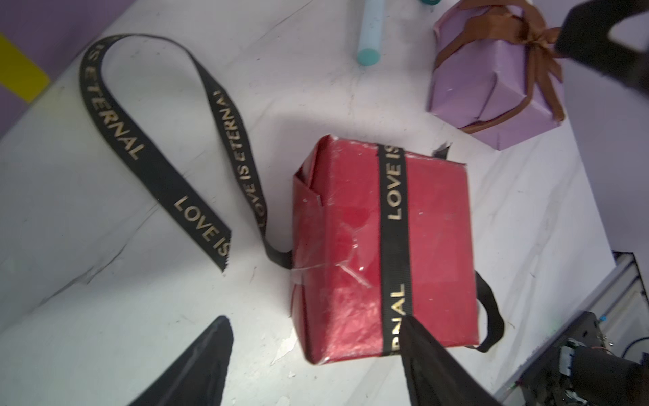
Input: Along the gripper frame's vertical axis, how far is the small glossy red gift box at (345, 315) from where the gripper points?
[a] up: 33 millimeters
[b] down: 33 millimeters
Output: [b] down: 33 millimeters
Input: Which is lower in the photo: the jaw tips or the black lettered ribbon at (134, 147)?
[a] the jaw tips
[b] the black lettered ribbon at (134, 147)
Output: [a] the jaw tips
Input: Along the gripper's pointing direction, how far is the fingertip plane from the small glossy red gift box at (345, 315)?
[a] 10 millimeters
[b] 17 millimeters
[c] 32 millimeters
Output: [c] 32 millimeters
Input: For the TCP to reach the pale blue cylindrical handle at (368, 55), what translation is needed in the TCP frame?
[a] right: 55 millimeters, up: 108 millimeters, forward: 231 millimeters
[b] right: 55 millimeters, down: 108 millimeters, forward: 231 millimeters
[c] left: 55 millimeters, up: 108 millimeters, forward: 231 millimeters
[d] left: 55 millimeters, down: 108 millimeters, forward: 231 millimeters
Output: [a] right: 55 millimeters, up: 108 millimeters, forward: 231 millimeters
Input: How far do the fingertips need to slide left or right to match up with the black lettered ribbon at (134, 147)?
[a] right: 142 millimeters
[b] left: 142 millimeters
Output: [b] left: 142 millimeters
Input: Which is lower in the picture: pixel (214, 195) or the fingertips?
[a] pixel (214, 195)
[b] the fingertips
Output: [b] the fingertips
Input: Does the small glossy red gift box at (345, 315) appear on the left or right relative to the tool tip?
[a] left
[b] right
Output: [b] right
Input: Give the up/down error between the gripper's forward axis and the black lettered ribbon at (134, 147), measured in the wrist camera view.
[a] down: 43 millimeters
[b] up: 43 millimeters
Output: [b] up: 43 millimeters
